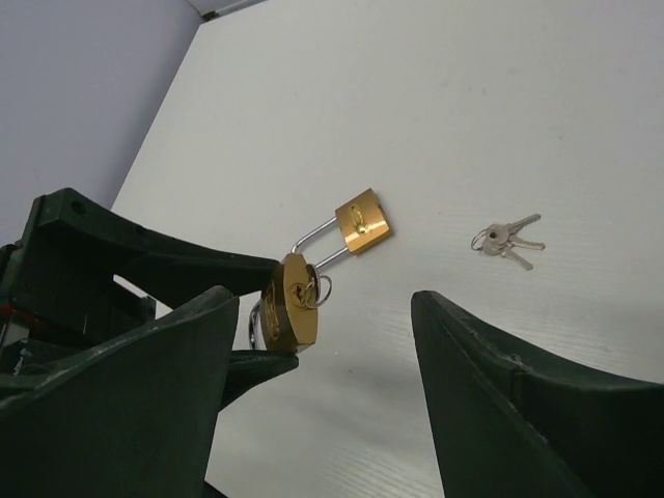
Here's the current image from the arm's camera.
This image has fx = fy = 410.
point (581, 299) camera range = 286 mm
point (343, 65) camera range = 530 mm
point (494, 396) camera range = 76 mm
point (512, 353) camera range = 83 mm
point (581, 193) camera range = 313 mm
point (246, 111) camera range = 614 mm
